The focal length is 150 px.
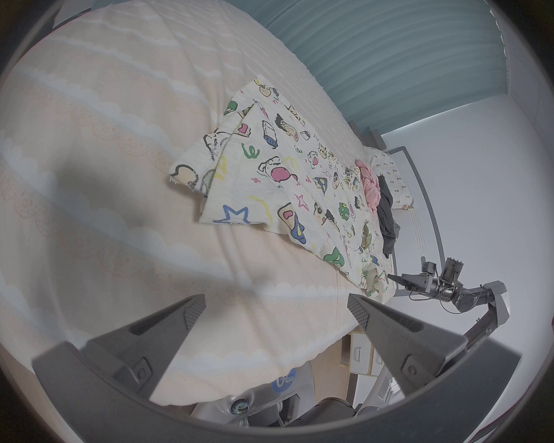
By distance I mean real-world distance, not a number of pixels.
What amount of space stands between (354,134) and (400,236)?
98.6cm

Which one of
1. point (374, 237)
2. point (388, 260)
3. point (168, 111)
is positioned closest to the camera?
point (168, 111)

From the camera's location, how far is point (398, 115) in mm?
1190

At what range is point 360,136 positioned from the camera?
4.584 ft

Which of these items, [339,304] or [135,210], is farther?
[339,304]

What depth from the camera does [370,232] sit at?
43.6 cm

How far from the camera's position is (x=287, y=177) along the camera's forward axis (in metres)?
0.18

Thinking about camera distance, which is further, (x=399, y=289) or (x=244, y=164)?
(x=399, y=289)

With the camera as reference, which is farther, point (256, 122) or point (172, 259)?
point (256, 122)

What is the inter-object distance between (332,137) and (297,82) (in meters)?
0.25

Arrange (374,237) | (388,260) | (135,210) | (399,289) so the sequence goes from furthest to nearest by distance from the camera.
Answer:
(399,289) > (388,260) > (374,237) > (135,210)

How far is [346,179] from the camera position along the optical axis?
43.7cm

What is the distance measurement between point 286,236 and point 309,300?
0.298ft

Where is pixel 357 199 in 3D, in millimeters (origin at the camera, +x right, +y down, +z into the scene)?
(260, -72, 459)

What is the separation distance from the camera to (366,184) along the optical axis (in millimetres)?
661

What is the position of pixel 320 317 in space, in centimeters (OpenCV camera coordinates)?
(6.3, 13.9, 19.5)

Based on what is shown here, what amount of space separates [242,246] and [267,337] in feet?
0.31

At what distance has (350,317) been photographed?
277mm

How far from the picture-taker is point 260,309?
0.13 m

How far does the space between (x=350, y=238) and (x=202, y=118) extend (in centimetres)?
36.3

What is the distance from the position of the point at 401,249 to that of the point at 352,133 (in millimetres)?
1069

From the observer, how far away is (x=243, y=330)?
110mm

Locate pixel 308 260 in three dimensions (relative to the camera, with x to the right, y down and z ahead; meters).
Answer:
(0.042, 0.052, 0.201)
